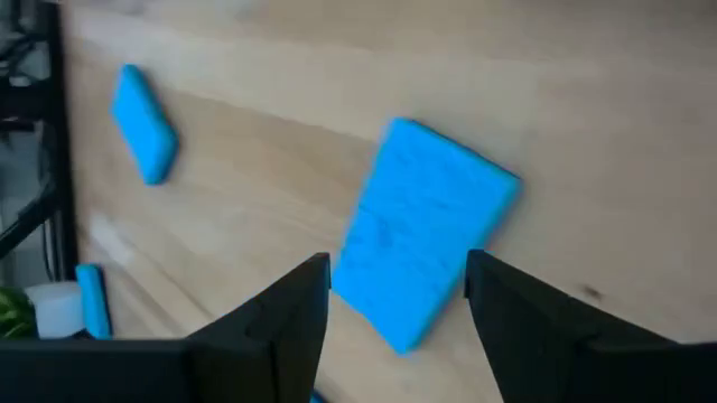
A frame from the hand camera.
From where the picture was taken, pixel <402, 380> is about 212 mm away.
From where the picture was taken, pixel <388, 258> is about 186 mm away.
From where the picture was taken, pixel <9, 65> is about 480 mm away.
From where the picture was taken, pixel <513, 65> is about 151 mm away.
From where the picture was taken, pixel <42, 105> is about 507 mm away.
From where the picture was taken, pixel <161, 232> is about 445 mm away.
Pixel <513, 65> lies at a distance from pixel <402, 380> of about 178 mm.
